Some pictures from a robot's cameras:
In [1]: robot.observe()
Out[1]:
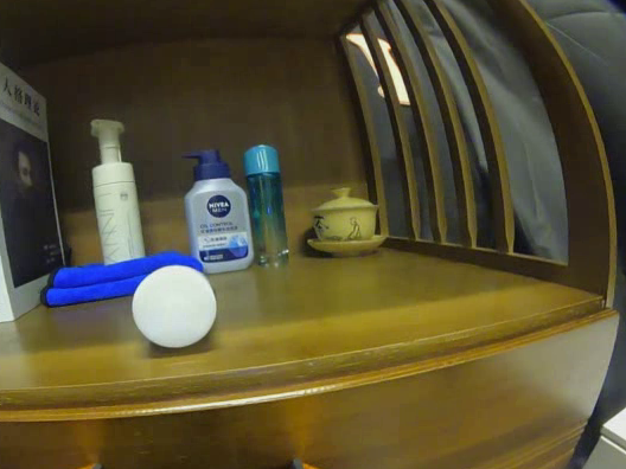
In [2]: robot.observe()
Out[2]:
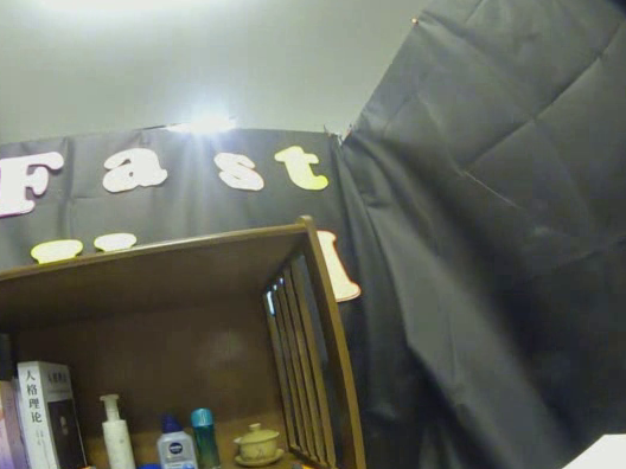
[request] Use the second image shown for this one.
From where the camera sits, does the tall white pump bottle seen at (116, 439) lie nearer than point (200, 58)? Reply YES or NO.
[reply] YES
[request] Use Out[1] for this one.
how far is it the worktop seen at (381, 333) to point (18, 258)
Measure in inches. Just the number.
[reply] 10.8
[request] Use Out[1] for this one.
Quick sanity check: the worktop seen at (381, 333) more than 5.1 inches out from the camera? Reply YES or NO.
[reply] YES
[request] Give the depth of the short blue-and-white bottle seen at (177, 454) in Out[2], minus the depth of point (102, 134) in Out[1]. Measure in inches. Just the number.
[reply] 6.1
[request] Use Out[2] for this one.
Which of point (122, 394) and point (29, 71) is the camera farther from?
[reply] point (29, 71)
